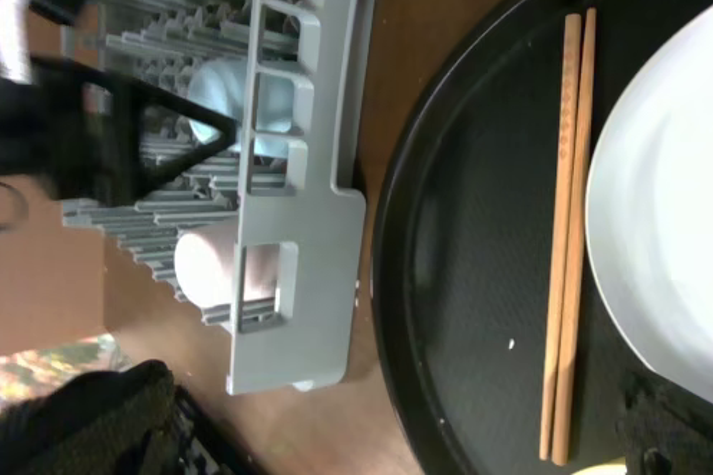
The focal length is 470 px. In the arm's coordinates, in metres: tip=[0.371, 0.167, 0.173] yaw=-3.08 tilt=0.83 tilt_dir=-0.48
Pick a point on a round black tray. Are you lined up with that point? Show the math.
Round black tray: pixel (464, 214)
Where the gripper would land, going straight down: (639, 280)
Gap right in the picture ≈ -0.106 m
Gap up in the picture ≈ 0.028 m
Picture right, in the arm's axes = (cos(yaw), sin(yaw)) = (cos(-3.08), sin(-3.08)) = (-0.998, -0.062)
Picture up, in the arm's axes = (-sin(yaw), cos(yaw)) = (0.062, -0.998)
Move = gap right * picture right + gap up * picture up = -0.106 * (-0.998, -0.062) + 0.028 * (0.062, -0.998) = (0.108, -0.021) m
Target = tip + move = (0.371, 0.167) + (0.108, -0.021) = (0.479, 0.146) m
Length of the move = sqrt(0.108^2 + (-0.021)^2) = 0.110 m
Lined up (within 0.02 m)? 0.110 >= 0.02, so no
